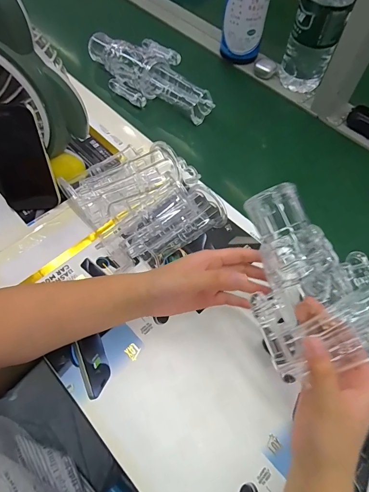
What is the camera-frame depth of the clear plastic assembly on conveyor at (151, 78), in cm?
64.5
